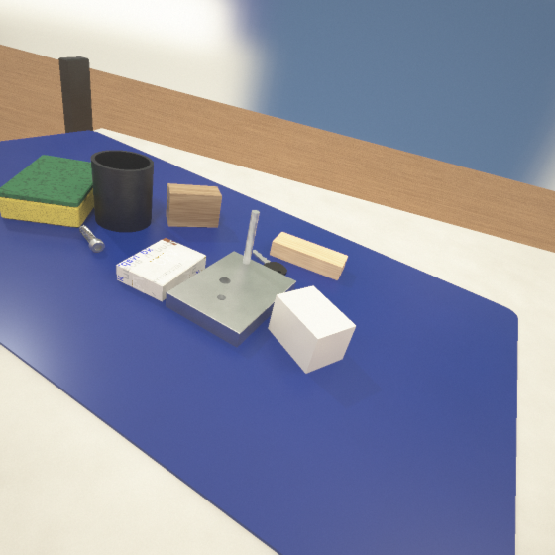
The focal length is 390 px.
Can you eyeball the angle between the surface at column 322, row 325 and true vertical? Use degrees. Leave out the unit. 90
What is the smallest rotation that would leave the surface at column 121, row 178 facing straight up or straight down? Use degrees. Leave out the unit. 89
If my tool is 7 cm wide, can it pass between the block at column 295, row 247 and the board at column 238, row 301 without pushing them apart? No
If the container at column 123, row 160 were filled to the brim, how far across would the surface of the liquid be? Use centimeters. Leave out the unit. 5
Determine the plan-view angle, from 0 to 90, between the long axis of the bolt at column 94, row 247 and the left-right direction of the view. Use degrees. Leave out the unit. 49
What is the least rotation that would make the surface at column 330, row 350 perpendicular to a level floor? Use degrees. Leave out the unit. 0
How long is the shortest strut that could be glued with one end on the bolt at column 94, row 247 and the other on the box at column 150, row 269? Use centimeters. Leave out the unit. 4
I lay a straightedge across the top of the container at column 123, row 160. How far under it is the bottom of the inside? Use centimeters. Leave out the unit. 6
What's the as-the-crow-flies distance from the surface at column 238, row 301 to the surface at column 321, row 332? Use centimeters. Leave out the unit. 8
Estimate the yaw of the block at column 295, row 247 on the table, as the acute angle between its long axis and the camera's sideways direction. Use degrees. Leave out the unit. 21
